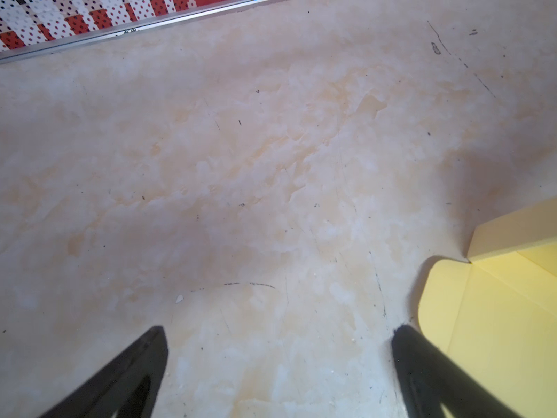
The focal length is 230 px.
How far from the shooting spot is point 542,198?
10.52 inches

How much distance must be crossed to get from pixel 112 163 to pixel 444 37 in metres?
0.467

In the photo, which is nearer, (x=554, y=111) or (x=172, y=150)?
(x=172, y=150)

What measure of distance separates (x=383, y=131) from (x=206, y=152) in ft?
0.685

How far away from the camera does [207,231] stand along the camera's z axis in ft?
0.771

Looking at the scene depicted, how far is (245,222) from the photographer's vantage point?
24.0 cm

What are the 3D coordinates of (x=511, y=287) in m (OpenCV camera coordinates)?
(0.235, 0.074, 0.235)

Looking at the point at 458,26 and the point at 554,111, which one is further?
the point at 458,26

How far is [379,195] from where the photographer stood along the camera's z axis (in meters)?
0.257

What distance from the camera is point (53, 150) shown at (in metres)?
0.252

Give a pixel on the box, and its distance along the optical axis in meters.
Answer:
[505,326], 0.224 meters

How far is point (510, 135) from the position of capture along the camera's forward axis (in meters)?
0.291

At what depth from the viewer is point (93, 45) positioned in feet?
0.974

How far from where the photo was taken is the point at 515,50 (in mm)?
338

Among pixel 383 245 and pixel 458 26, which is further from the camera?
pixel 458 26

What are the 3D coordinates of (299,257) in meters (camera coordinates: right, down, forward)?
(0.021, 0.045, 0.233)

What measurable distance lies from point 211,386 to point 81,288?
5.60 inches

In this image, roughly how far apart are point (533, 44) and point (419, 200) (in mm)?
328
